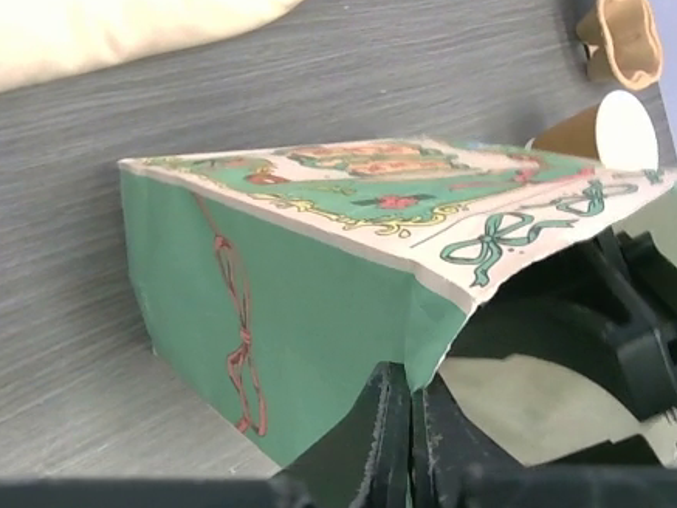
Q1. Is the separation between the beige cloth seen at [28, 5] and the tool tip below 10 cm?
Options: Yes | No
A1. No

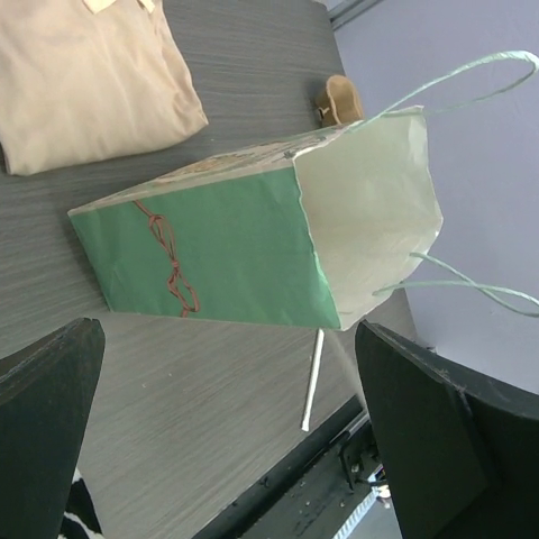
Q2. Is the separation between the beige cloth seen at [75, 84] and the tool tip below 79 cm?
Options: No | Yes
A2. Yes

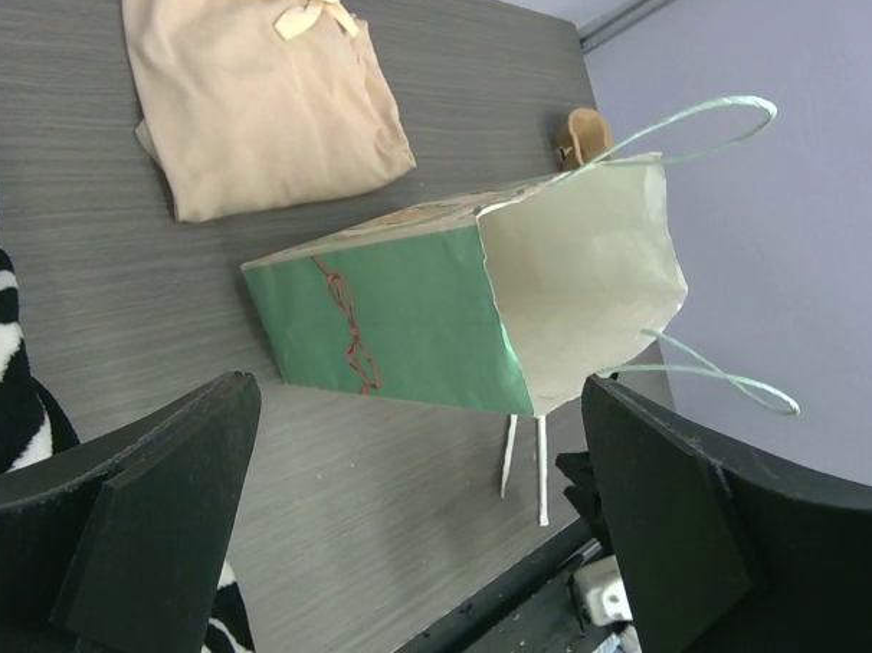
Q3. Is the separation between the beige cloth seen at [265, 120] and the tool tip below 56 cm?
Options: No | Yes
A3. Yes

